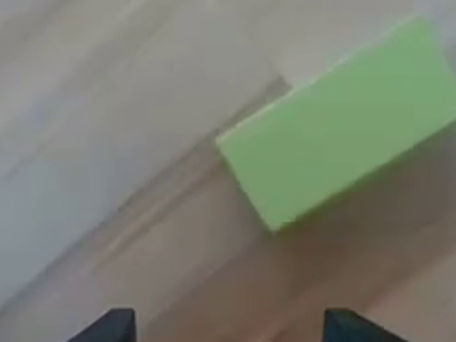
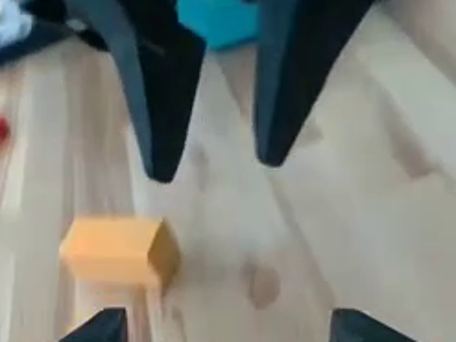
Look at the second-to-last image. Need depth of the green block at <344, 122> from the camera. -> 15cm
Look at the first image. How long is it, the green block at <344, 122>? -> 6cm
